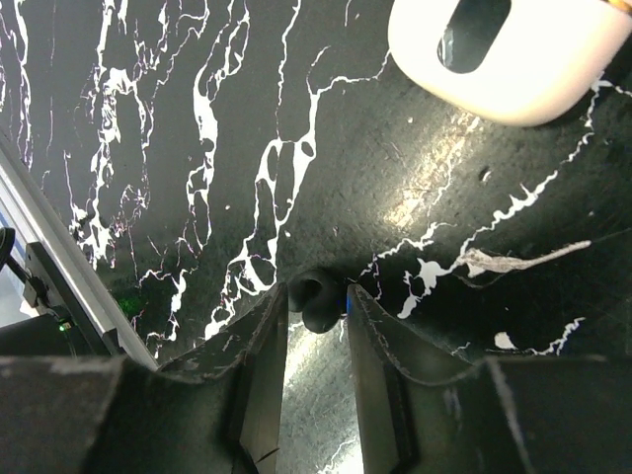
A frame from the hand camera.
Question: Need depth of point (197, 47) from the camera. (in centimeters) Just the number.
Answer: 17.8

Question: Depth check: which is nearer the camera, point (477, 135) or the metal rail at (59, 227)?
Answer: point (477, 135)

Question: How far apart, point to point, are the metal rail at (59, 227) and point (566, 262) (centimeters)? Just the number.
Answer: 36.8

